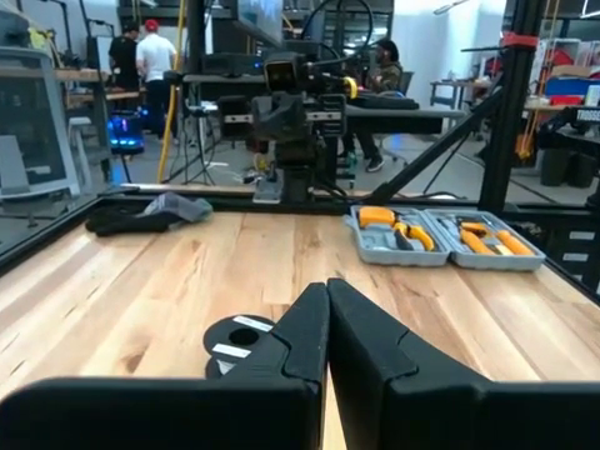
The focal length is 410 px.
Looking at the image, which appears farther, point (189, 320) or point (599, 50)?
point (599, 50)

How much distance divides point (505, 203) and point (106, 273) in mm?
710

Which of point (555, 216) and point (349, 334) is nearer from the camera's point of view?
point (349, 334)

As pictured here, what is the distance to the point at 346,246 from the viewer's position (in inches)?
24.91

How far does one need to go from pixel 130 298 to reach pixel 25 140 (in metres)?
1.943

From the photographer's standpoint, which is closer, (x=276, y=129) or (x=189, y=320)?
(x=189, y=320)

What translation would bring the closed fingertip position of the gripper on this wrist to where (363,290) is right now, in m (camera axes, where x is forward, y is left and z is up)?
(0.394, -0.070, -0.061)

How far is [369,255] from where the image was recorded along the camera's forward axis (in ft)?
1.868

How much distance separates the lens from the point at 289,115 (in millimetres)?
547

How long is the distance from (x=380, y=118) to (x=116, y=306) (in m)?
0.916

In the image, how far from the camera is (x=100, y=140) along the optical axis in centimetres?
311.7

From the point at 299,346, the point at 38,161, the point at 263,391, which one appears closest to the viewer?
the point at 263,391

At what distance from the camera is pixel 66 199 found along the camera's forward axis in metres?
2.137

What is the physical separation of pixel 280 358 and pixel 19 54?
2389mm

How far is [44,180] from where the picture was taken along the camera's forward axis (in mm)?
2013

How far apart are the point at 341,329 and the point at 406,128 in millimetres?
1180

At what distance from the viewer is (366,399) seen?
0.069 metres

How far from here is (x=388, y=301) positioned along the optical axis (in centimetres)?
47.9

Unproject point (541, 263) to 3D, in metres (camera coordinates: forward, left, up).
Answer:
(0.560, -0.334, -0.053)

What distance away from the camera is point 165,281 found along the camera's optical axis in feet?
1.670

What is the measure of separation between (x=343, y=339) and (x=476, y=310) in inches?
17.24

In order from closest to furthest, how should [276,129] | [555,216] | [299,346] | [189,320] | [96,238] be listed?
[299,346] → [189,320] → [276,129] → [96,238] → [555,216]

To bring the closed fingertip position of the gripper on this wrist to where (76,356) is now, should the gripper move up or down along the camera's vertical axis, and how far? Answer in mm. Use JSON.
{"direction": "down", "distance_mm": 102}

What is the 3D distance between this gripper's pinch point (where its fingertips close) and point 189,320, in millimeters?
352

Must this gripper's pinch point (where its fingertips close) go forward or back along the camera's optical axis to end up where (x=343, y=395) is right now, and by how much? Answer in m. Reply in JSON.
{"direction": "back", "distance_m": 0.025}

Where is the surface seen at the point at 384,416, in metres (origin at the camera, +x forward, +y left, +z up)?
(0.060, -0.013, -0.029)

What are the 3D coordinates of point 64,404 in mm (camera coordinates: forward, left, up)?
(34, 20, -15)
